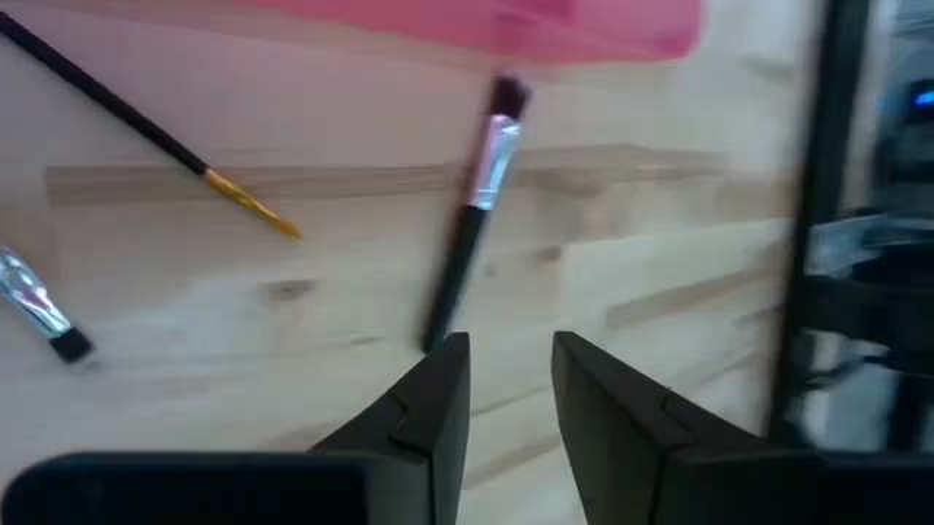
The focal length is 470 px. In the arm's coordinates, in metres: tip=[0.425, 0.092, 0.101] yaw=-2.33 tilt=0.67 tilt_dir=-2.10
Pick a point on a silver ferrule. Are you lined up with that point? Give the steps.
Silver ferrule: at (492, 164)
Spot straight below the gripper: (333, 269)
Gap right in the picture ≈ 0.078 m
Gap up in the picture ≈ 0.043 m
Picture right, in the arm's axes = (cos(yaw), sin(yaw)) = (cos(-2.33), sin(-2.33)) = (-0.688, -0.725)
Picture up, in the arm's axes = (-sin(yaw), cos(yaw)) = (0.725, -0.688)
Move = gap right * picture right + gap up * picture up = 0.078 * (-0.688, -0.725) + 0.043 * (0.725, -0.688) = (-0.022, -0.086) m
Target = tip + move = (0.425, 0.092) + (-0.022, -0.086) = (0.403, 0.006) m
Length of the move = sqrt((-0.022)^2 + (-0.086)^2) = 0.089 m
Lined up (within 0.02 m)? 0.089 >= 0.02, so no
